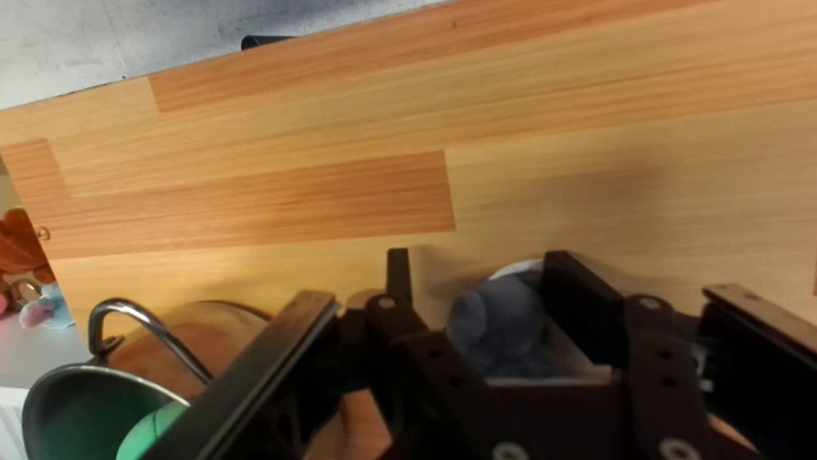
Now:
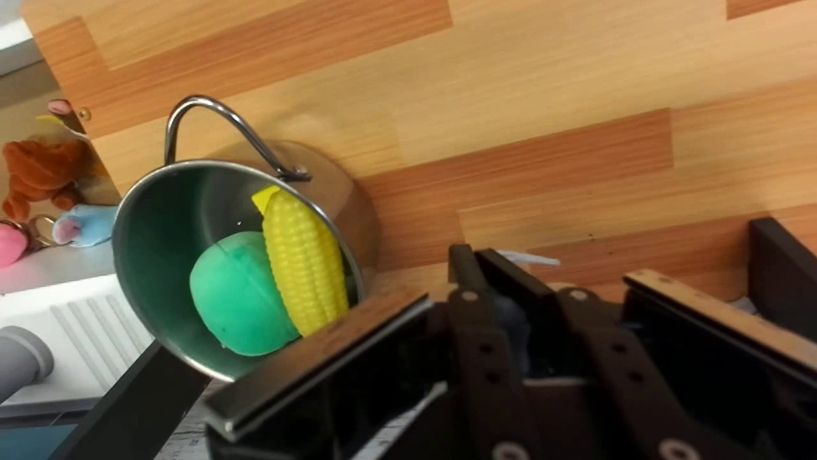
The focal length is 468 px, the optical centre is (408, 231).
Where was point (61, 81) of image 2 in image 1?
[22, 197]
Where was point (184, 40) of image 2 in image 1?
[148, 185]
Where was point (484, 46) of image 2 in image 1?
[483, 262]
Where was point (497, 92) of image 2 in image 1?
hidden
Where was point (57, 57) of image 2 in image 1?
[20, 174]
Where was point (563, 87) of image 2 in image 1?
hidden
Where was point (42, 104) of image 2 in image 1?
hidden
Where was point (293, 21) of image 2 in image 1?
[266, 190]
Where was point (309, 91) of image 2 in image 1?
[276, 264]
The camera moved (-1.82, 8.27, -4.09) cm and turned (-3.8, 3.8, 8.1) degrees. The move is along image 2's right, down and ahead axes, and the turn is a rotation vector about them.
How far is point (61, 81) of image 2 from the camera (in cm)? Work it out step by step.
Same point in image 1: (22, 197)
Lens distortion: small
Without the rotation = (22, 197) rotated by (3.8, -3.8, -8.1) degrees = (-38, 223)
Shift in y = 223 - 81 = 142 px
Pixels from centre = 223 - 231 = -8 px
Depth = (focal length * move down - pixels from centre * move ahead) / shift = (468 * 8.27 - (-8) * (-4.09)) / 142 = (3870.36 - 32.72) / 142 = 3837.64 / 142 = 27.0 cm
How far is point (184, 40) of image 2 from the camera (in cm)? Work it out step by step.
Same point in image 1: (148, 185)
Lens distortion: small
Without the rotation = (148, 185) rotated by (3.8, -3.8, -8.1) degrees = (98, 192)
Shift in y = 192 - 40 = 152 px
Pixels from centre = 192 - 231 = -39 px
Depth = (focal length * move down - pixels from centre * move ahead) / shift = (468 * 8.27 - (-39) * (-4.09)) / 152 = (3870.36 - 159.51) / 152 = 3710.85 / 152 = 24.4 cm
